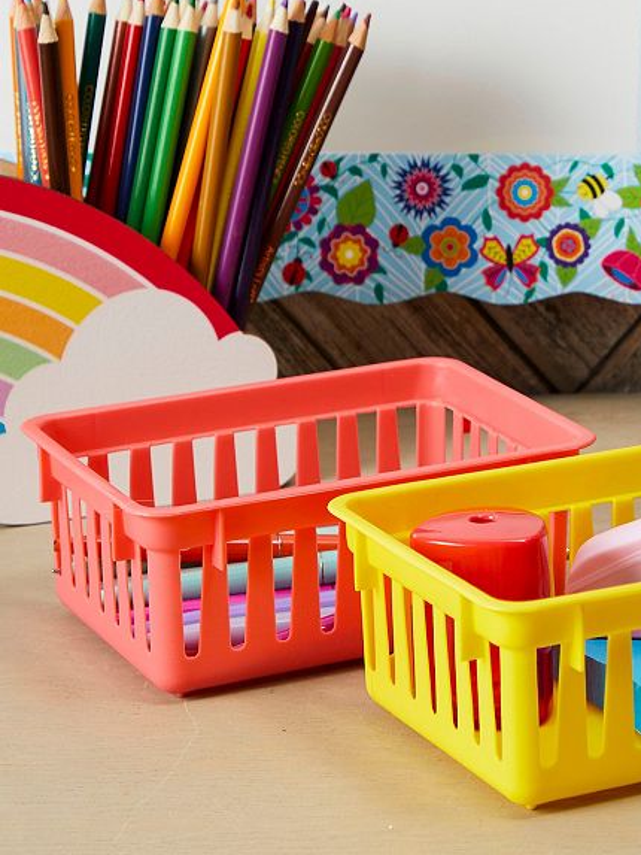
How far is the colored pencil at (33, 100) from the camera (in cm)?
181.5
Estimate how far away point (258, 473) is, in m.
1.704
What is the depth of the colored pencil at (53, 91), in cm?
181.6
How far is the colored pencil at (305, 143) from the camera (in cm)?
187.9
